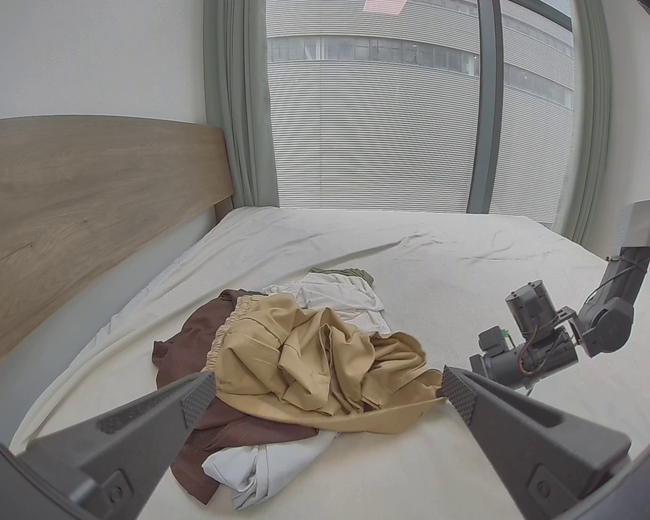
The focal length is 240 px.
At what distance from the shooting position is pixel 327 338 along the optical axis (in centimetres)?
35.8

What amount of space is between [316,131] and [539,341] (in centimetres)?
144.6

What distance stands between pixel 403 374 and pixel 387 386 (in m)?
0.031

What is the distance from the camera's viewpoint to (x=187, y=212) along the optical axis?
0.877m

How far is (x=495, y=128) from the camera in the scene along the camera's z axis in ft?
3.956

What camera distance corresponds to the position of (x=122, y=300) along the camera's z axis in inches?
21.26

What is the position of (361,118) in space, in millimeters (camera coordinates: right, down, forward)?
(222, -849, 1317)

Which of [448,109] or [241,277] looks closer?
[241,277]

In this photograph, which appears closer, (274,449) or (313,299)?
(274,449)

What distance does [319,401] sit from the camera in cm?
27.7

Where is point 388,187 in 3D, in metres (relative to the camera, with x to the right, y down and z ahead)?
(0.403, -0.460, 1.484)

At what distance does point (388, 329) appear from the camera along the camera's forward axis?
48.9cm

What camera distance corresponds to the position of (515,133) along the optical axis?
122.6cm

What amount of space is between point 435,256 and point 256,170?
103.5 cm

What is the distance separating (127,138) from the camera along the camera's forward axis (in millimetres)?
531

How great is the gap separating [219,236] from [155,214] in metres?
0.295

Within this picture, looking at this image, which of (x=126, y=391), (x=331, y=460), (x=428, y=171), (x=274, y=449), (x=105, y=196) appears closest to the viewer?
(x=274, y=449)

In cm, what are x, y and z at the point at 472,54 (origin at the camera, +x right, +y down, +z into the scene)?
(96.7, -133.1, 111.8)

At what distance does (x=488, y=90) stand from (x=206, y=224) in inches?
73.49

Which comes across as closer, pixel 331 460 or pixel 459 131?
pixel 331 460

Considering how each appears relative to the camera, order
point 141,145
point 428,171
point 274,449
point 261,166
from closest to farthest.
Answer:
point 274,449
point 141,145
point 261,166
point 428,171

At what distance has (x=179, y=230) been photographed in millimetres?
874

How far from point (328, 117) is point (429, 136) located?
64.9cm
